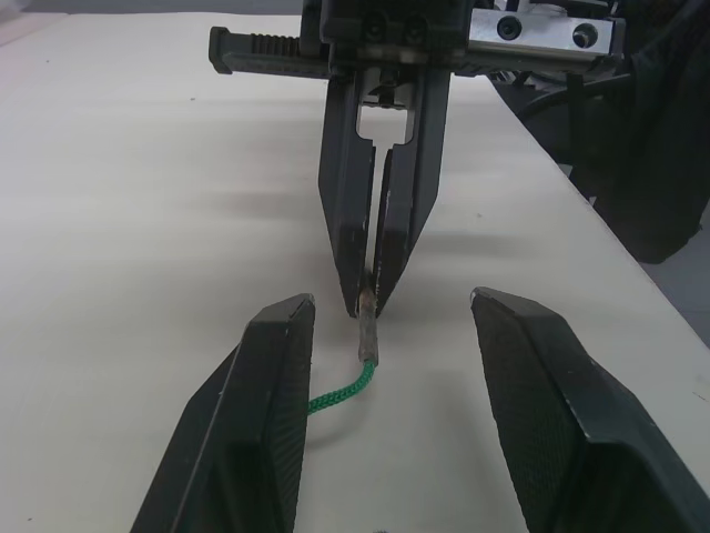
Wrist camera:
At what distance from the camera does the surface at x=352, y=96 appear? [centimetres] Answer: Roughly 12.3 cm from the viewpoint.
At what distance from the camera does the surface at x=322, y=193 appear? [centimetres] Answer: Roughly 12.1 cm from the viewpoint.
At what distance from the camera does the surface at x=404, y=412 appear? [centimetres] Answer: Roughly 10.6 cm from the viewpoint.
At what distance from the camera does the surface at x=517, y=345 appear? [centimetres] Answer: Roughly 7.4 cm from the viewpoint.
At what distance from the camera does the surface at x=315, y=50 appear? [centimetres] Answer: Roughly 12.2 cm from the viewpoint.
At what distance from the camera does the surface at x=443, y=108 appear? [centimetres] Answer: Roughly 12.1 cm from the viewpoint.
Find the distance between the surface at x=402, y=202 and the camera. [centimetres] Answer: 11.7 cm, roughly.
